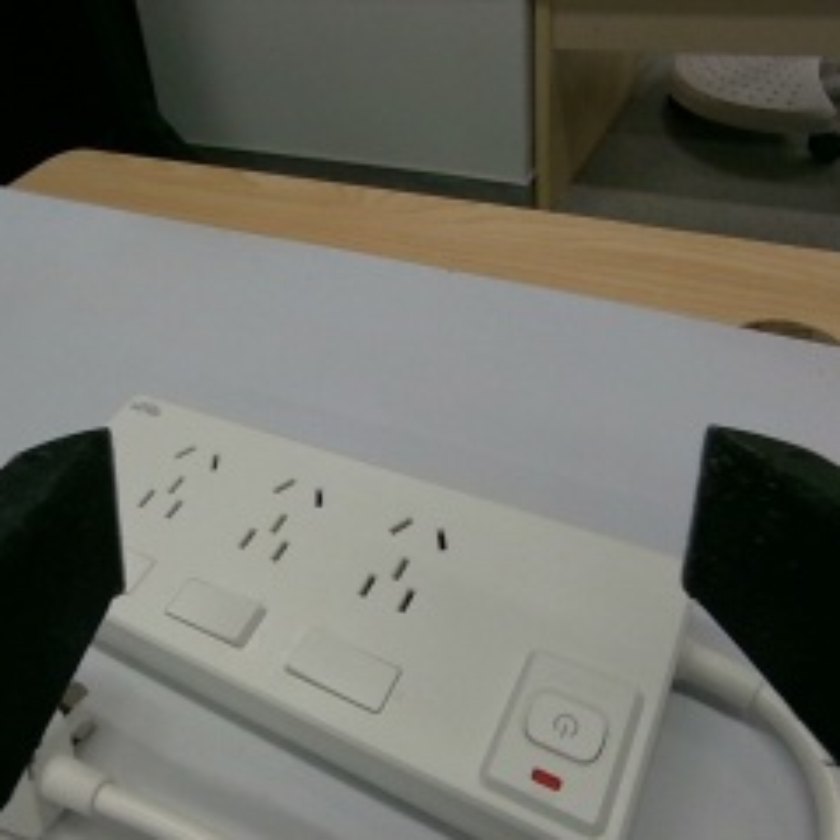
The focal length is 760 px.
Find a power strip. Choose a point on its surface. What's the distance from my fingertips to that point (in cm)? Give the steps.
Where the fingertips would meet: at (398, 463), depth ≈ 11.2 cm
Power strip: at (425, 631), depth ≈ 20.8 cm
Forward = object depth − fingertip depth = 20.8 − 11.2 = 9.6 cm
Right of the fingertips ≈ 1.5 cm
Down from the fingertips ≈ 5.2 cm
Distance = √(forward² + right² + down²) = √(9.6² + 1.5² + 5.2²) = 11.0 cm
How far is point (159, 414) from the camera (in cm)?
29.4
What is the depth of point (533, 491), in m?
0.267
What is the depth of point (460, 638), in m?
0.205
